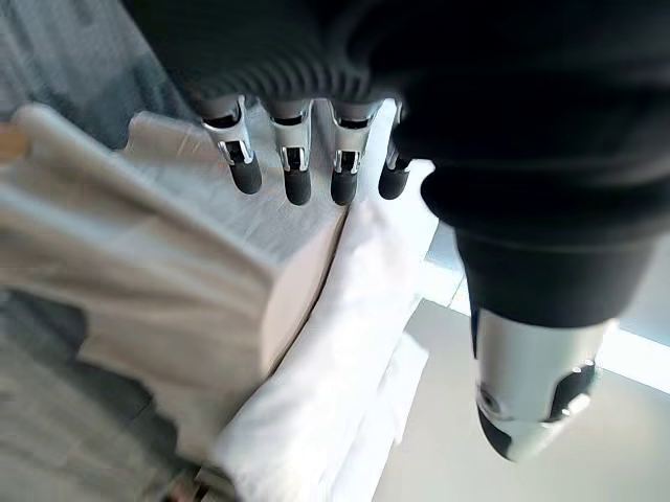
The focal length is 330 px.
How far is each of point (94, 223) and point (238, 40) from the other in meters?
0.367

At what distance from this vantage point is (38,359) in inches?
26.57

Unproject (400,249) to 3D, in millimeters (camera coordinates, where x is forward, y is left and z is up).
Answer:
(420, -74, 27)

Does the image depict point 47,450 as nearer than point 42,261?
No

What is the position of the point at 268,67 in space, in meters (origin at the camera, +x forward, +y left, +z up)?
(0.070, 0.016, 0.043)

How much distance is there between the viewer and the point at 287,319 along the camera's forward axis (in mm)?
375

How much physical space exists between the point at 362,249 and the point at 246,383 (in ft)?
0.727

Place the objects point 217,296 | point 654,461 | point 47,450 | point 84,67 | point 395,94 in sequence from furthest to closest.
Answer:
point 654,461
point 47,450
point 84,67
point 217,296
point 395,94

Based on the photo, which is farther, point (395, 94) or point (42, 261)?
point (42, 261)

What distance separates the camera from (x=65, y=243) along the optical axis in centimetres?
34.8

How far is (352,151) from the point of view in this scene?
5.40 inches

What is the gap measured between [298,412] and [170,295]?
0.208 meters

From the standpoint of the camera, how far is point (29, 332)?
642 mm

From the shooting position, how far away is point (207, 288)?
0.336m

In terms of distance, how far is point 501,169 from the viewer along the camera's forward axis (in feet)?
0.169

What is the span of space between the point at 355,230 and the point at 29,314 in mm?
676

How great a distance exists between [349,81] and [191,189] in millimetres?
363

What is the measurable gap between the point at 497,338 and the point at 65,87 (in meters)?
0.768

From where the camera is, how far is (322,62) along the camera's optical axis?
0.067 m

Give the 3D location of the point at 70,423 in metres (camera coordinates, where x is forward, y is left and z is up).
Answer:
(0.795, 0.659, -0.372)

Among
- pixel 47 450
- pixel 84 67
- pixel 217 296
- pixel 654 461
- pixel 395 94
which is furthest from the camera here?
pixel 654 461

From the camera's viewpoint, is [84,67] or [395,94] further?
[84,67]

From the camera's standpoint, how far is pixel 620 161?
4.5 cm
